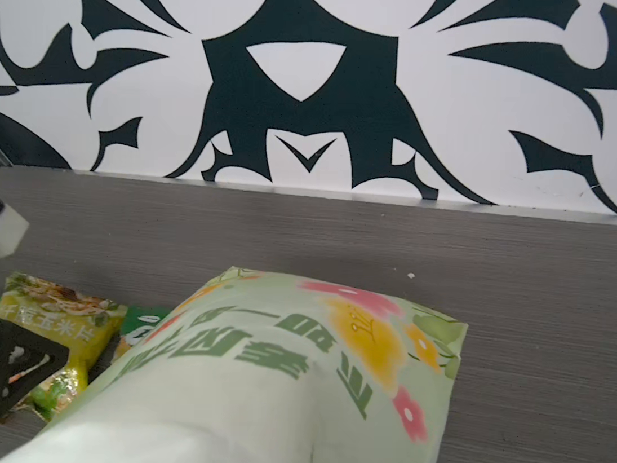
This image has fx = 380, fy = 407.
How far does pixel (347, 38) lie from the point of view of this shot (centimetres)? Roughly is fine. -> 43 centimetres
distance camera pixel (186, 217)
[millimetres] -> 541 millimetres
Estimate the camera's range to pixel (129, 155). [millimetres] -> 635 millimetres
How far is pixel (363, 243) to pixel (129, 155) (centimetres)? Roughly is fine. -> 41 centimetres
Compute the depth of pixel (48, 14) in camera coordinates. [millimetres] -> 510 millimetres
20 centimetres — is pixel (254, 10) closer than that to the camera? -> nope
